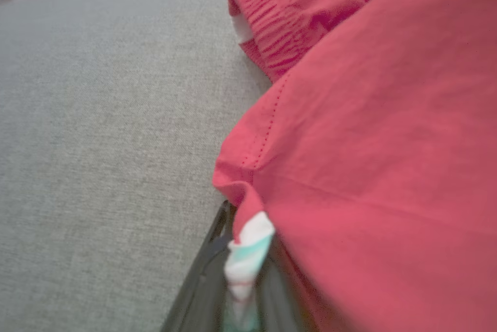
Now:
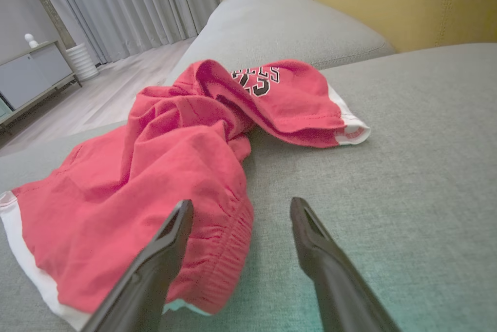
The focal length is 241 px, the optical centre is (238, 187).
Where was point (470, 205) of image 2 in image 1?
out of view
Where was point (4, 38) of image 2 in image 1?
out of view
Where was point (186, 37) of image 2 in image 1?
out of view
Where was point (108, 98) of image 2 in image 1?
out of view
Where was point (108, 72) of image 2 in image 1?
out of view
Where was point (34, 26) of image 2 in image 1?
out of view
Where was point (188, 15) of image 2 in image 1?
out of view
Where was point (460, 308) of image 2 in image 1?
out of view
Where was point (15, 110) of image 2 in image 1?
out of view
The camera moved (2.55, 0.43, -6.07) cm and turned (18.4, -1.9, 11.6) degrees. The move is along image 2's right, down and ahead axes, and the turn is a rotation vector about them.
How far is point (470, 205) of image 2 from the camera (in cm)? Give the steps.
In image 1: out of view, so can't triangulate
Depth: about 13.3 cm
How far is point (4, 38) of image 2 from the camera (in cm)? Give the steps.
In image 1: out of view, so can't triangulate
Depth: about 215.2 cm
